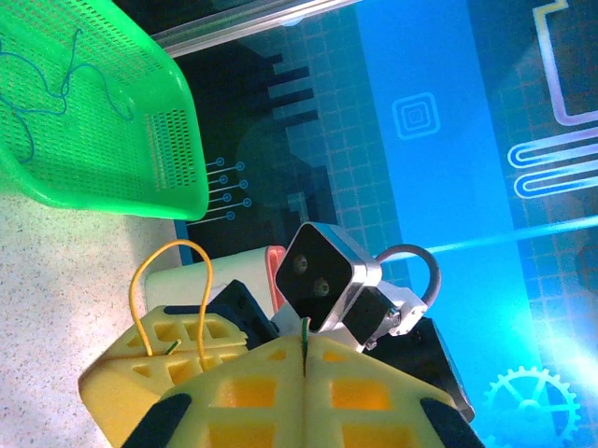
the spot at (158, 264) z distance from camera: 601 millimetres
farther one between the spot at (177, 59) and the spot at (125, 413): the spot at (177, 59)
the spot at (591, 229) or the spot at (39, 314) farther away: the spot at (591, 229)
